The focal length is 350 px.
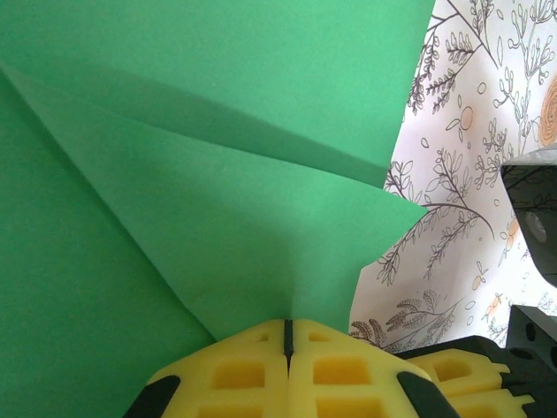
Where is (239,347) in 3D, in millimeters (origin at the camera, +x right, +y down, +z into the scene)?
(-8, 30, 74)

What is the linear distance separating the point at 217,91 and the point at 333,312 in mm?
73

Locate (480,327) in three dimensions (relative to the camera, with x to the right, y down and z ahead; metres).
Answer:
(0.115, 0.068, 0.193)

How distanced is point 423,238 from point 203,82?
0.332ft

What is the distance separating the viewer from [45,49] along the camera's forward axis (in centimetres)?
5.0

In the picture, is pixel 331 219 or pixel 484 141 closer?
pixel 331 219

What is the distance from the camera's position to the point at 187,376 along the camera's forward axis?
0.063 m

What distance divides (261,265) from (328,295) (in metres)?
0.029

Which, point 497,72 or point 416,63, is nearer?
point 416,63

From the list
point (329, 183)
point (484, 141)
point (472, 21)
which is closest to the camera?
point (329, 183)

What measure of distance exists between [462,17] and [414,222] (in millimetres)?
69

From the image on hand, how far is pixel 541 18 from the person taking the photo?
147 mm

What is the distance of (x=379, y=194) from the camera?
104 millimetres

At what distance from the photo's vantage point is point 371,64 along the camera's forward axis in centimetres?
9.1

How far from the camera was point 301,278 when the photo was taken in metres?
0.092

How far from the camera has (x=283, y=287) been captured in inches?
3.53

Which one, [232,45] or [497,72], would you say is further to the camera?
[497,72]

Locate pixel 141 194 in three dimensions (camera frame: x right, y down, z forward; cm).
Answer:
(-2.5, -0.3, 6.2)

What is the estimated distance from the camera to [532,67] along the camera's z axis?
15.4 centimetres

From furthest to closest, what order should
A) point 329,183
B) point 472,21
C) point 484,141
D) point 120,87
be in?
point 484,141, point 472,21, point 329,183, point 120,87

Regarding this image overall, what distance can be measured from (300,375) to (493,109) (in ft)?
0.444

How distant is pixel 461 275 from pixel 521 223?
5.5cm

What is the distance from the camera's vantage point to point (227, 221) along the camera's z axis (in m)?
0.074
